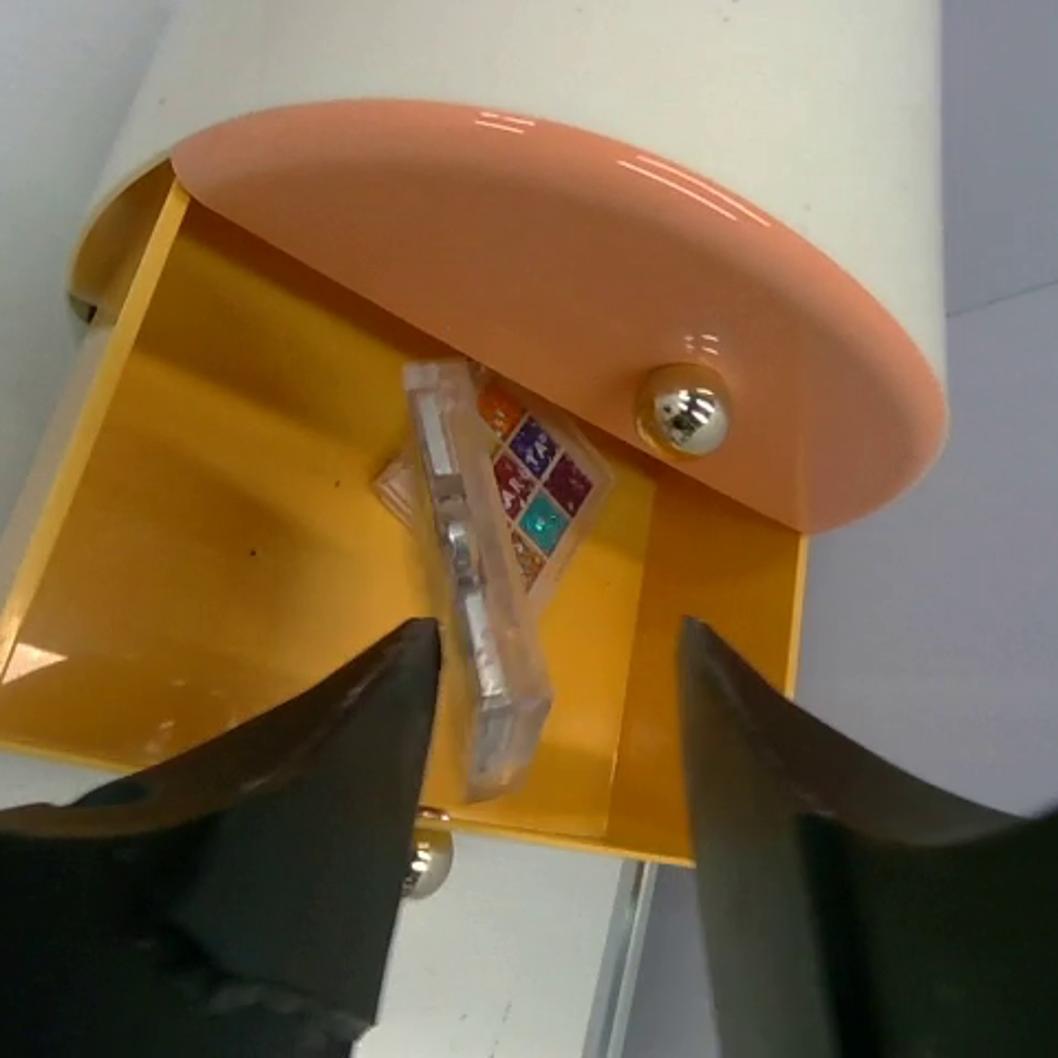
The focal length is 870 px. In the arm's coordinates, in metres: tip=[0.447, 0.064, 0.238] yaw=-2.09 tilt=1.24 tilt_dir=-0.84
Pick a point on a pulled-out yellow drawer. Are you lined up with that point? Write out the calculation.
Pulled-out yellow drawer: pixel (217, 530)
Going straight down, the gripper lands at: (275, 672)
Offset right in the picture ≈ -0.019 m
Offset up in the picture ≈ 0.036 m
Picture right, in the arm's axes = (cos(yaw), sin(yaw)) = (cos(-2.09), sin(-2.09)) = (-0.496, -0.868)
Picture up, in the arm's axes = (-sin(yaw), cos(yaw)) = (0.868, -0.496)
Move = offset right × picture right + offset up × picture up = -0.019 × (-0.496, -0.868) + 0.036 × (0.868, -0.496) = (0.041, -0.001) m
Target = tip + move = (0.447, 0.064) + (0.041, -0.001) = (0.488, 0.063) m
Distance to move = √(0.041² + (-0.001)²) = 0.041 m
Lined up (within 0.02 m)? 0.041 ≥ 0.02, so no
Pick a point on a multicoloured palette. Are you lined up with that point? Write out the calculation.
Multicoloured palette: pixel (536, 497)
Going straight down, the gripper lands at: (275, 672)
Offset right in the picture ≈ 0.082 m
Offset up in the picture ≈ 0.063 m
Picture right, in the arm's axes = (cos(yaw), sin(yaw)) = (cos(-2.09), sin(-2.09)) = (-0.496, -0.868)
Picture up, in the arm's axes = (-sin(yaw), cos(yaw)) = (0.868, -0.496)
Move = offset right × picture right + offset up × picture up = 0.082 × (-0.496, -0.868) + 0.063 × (0.868, -0.496) = (0.014, -0.102) m
Target = tip + move = (0.447, 0.064) + (0.014, -0.102) = (0.461, -0.038) m
Distance to move = √(0.014² + (-0.102)²) = 0.103 m
Lined up (within 0.02 m)? 0.103 ≥ 0.02, so no
